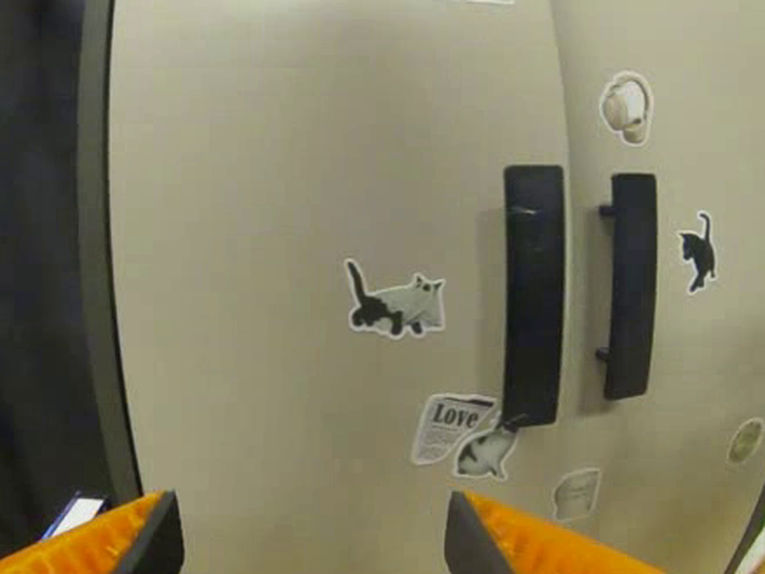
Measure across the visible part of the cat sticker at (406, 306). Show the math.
Physical size ≈ 4.8 cm
Edges: (353, 295), (443, 314)
Size in the image = √((443 - 353)² + (314 - 295)²) = 92 px
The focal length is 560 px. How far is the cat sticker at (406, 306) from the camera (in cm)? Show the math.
Depth = focal length · physical size / size in the image = 560 · 4.8 / 92 = 29.2 cm
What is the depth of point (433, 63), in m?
0.267
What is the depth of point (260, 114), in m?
0.261
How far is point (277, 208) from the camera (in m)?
0.266
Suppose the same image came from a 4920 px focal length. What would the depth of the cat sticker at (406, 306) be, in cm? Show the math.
Depth = focal length · physical size / size in the image = 4920 · 4.8 / 92 = 256.7 cm
